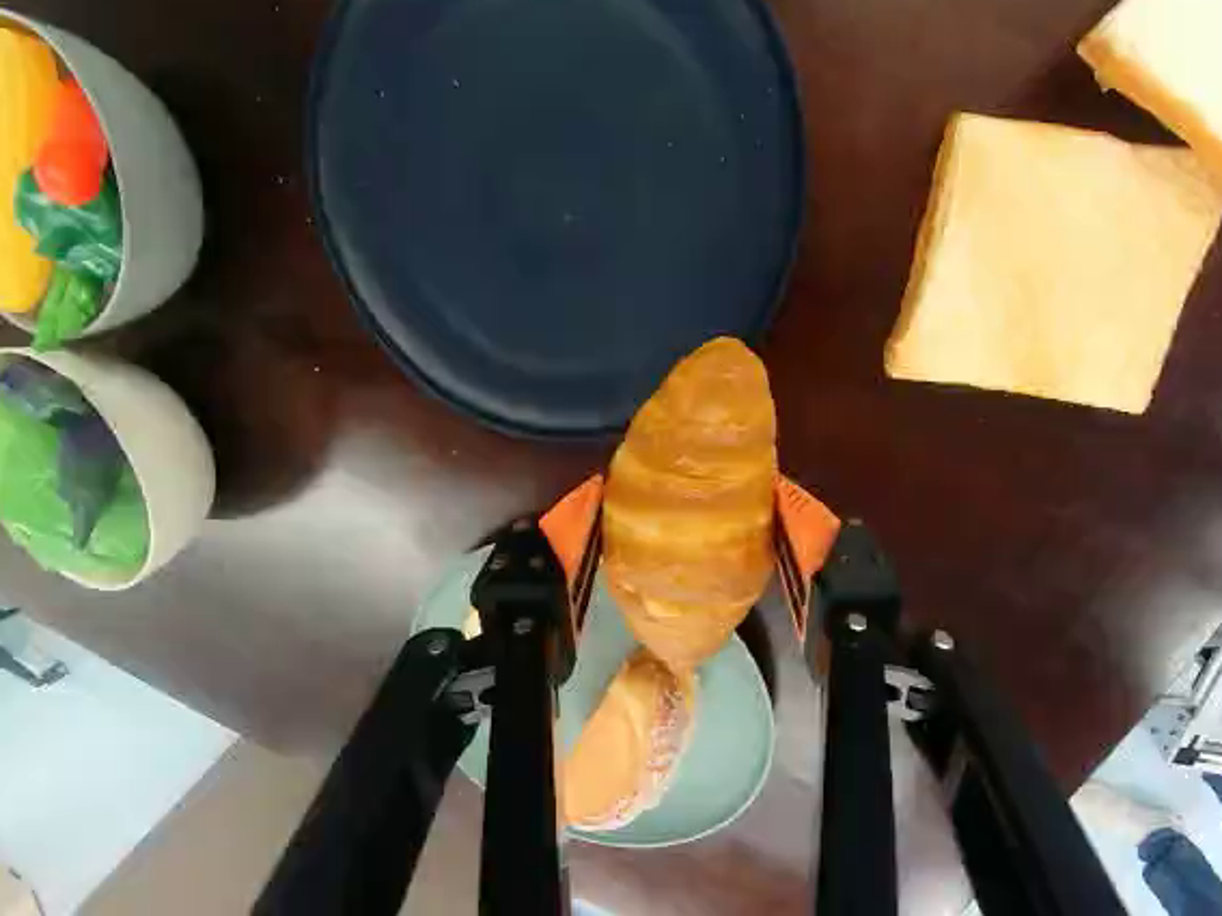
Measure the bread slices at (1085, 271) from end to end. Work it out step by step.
Physical size ≈ 11.0 cm
Opposite edges: (917, 240), (1188, 290)
Apparent size = √((1188 − 917)² + (290 − 240)²) = 276 px
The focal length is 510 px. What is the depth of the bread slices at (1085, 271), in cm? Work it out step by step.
Distance = focal length × physical size ÷ apparent size = 510 × 11.0 ÷ 276 = 20.3 cm
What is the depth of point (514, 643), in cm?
12.0
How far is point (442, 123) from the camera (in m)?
0.260
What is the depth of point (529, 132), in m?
0.253
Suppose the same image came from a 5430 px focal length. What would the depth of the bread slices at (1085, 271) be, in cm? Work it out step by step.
Distance = focal length × physical size ÷ apparent size = 5430 × 11.0 ÷ 276 = 216.4 cm
